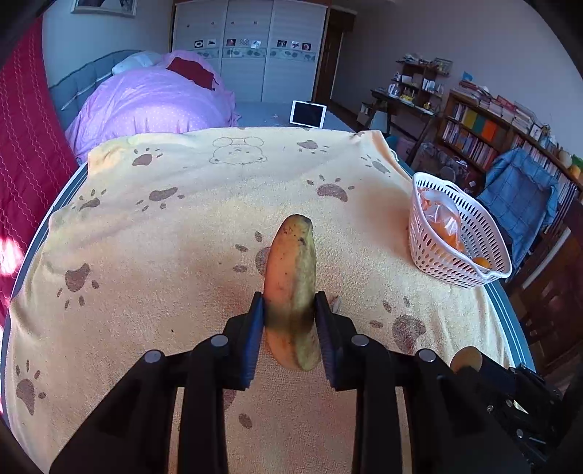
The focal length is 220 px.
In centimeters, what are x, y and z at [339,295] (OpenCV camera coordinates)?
(4.9, 5.4, 21.4)

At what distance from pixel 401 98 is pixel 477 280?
269.0 cm

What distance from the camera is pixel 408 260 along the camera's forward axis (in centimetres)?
25.8

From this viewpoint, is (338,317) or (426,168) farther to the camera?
(426,168)

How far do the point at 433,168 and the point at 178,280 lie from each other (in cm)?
211.4

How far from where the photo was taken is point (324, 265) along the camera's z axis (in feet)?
0.78

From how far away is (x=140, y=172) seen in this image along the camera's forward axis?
0.31 meters

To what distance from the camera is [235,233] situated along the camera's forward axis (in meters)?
0.25

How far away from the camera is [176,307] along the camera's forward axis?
0.590 ft

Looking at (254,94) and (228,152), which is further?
(254,94)

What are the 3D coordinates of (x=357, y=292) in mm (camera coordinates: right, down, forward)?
(70, 53, 219)

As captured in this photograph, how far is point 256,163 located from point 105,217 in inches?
9.95

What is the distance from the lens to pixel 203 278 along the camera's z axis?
0.20 meters

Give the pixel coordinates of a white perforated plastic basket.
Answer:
(474, 255)

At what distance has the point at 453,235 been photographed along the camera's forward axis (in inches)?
8.74

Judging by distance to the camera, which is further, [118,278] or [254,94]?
[254,94]

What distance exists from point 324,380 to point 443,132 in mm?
2565

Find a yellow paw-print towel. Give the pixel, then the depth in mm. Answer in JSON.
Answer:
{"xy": [164, 255], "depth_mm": 211}

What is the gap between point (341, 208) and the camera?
0.30m
